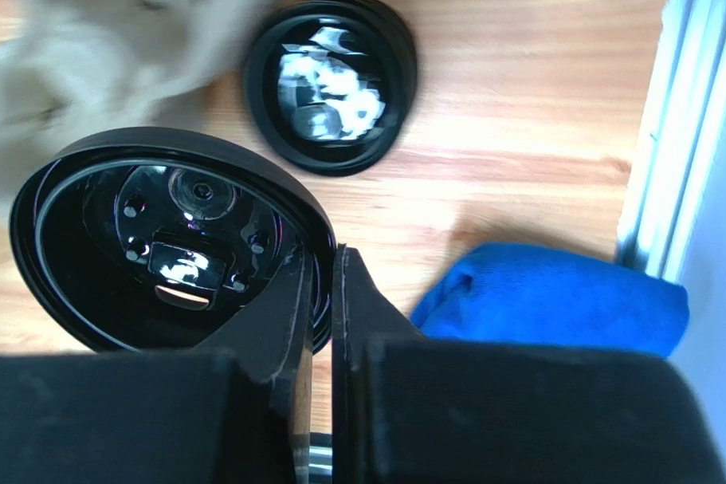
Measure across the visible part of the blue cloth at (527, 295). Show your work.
Real size ≈ 16.7 cm
Edge pixels: (434, 287), (688, 309)
Apparent size = √((688 - 434)² + (309 - 287)²) = 255 px
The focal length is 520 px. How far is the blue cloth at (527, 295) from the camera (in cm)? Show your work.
Depth = focal length · real size / apparent size = 520 · 16.7 / 255 = 34.1 cm
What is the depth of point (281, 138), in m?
0.276
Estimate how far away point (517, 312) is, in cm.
32.8
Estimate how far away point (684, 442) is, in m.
0.030
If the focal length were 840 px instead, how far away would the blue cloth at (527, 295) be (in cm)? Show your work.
Depth = focal length · real size / apparent size = 840 · 16.7 / 255 = 55.0 cm
